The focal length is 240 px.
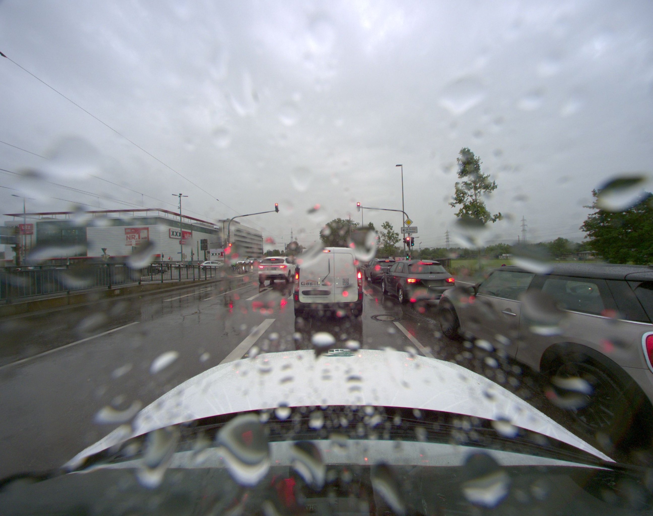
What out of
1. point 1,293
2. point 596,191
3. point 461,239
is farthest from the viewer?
point 596,191

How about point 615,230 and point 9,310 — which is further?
point 615,230

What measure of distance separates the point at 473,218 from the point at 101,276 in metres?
20.2

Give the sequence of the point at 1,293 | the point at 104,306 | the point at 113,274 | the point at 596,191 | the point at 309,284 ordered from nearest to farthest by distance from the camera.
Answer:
the point at 309,284, the point at 1,293, the point at 104,306, the point at 113,274, the point at 596,191

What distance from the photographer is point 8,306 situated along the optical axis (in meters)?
6.28

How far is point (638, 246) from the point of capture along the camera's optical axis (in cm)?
2694

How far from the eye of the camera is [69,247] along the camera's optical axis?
63.2 ft

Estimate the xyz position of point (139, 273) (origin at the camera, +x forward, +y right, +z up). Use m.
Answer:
(10.80, -8.47, -0.73)

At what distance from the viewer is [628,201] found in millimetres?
30109

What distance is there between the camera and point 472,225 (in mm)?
16297

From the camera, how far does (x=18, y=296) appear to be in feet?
21.5

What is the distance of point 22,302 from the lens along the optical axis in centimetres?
656

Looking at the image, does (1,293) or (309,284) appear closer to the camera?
(309,284)

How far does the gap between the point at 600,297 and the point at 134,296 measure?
41.5 feet

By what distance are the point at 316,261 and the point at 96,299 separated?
845 cm

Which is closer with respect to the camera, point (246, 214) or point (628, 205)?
point (246, 214)

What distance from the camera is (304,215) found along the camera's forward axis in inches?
232

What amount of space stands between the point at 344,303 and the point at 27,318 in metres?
8.10

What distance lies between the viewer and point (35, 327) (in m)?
6.83

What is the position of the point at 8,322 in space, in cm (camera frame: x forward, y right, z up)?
(588, -776, -157)

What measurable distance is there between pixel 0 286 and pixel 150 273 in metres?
5.10

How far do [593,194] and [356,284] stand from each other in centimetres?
4124

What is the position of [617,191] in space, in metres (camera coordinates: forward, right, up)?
(28.64, 33.61, 7.51)
